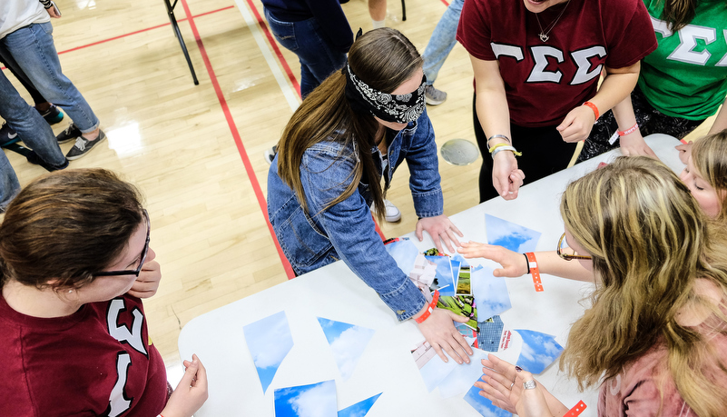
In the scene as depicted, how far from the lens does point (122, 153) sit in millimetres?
3178

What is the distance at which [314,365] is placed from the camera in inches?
48.8

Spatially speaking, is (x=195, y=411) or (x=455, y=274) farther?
(x=455, y=274)

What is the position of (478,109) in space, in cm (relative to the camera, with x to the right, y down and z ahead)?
(44, -38, 162)

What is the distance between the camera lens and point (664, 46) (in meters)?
1.55

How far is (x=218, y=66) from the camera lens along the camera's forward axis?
3.77 metres

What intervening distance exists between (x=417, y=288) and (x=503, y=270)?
0.92 ft

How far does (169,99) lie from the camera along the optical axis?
3.53 meters

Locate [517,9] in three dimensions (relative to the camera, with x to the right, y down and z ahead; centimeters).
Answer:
(50, -64, 136)

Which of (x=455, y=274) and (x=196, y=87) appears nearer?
(x=455, y=274)

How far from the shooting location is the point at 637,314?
0.90 metres

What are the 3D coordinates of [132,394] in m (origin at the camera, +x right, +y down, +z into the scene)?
(-0.58, 0.47, 1.06)

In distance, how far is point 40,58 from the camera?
8.69 ft

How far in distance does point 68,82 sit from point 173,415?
2.74 meters

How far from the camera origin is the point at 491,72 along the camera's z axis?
157cm

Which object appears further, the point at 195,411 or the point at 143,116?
the point at 143,116

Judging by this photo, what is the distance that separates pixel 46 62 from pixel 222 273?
1.78m

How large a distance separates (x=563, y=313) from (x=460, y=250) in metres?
0.37

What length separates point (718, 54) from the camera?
1483 millimetres

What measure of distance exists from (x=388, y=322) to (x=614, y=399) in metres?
0.61

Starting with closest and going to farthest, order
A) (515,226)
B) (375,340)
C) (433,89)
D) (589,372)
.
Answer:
1. (589,372)
2. (375,340)
3. (515,226)
4. (433,89)

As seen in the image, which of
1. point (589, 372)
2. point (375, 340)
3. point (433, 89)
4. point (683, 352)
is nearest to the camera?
point (683, 352)

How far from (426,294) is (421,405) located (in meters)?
0.33
